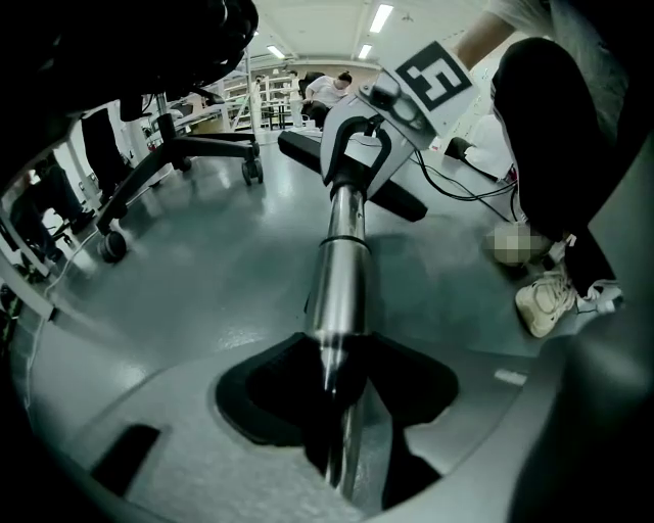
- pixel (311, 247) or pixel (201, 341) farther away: pixel (311, 247)
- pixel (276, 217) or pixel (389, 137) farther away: pixel (276, 217)
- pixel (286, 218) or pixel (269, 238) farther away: pixel (286, 218)
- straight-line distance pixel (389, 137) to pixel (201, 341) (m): 0.312
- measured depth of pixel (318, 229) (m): 0.252
